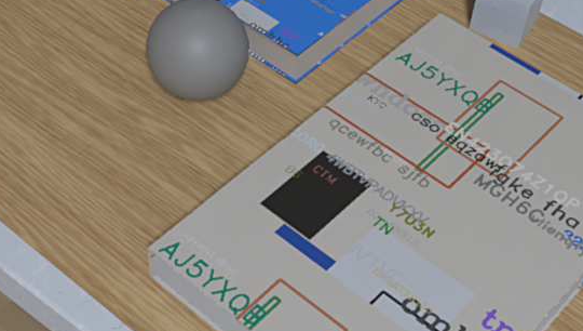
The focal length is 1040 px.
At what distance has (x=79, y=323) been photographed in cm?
47.8

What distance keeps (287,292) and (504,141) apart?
146 millimetres

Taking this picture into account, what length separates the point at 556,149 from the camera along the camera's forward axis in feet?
1.732

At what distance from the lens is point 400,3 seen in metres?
0.633

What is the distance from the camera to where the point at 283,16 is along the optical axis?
586mm

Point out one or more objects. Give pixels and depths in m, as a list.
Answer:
- block (509, 2): 0.593 m
- ball (198, 49): 0.531 m
- book (415, 233): 0.489 m

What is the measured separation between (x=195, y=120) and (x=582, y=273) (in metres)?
0.216

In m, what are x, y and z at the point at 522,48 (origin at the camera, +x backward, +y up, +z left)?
(-0.612, 0.069, -0.135)

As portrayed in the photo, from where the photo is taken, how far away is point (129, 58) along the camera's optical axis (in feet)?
1.937

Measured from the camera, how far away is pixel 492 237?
0.490m

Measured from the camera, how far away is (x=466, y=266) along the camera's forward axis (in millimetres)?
478

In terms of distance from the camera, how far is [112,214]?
0.517 m

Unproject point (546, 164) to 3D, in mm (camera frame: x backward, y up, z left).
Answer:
(-521, 0, -128)

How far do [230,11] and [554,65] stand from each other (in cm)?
19.4

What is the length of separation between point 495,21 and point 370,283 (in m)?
0.211
